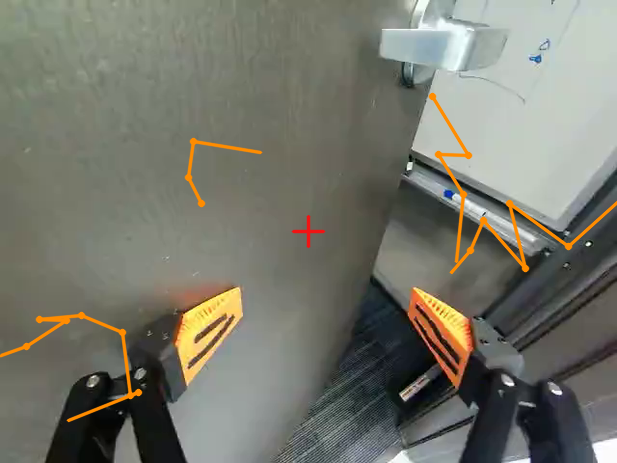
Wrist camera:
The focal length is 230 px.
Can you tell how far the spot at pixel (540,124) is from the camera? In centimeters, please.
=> 45.8 cm
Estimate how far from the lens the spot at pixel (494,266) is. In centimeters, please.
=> 77.4 cm
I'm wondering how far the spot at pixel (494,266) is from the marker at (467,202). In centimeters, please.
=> 31.1 cm
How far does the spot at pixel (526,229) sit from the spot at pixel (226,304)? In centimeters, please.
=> 67.3 cm
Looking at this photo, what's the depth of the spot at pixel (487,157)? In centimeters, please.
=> 56.5 cm
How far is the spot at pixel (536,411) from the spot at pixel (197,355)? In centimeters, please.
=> 17.0 cm
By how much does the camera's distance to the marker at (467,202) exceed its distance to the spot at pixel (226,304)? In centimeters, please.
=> 46.1 cm
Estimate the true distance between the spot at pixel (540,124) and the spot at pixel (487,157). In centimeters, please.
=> 11.8 cm
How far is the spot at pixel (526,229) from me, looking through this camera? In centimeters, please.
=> 53.2 cm
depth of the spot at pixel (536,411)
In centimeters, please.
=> 9.6 cm
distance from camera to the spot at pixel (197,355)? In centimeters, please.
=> 13.4 cm
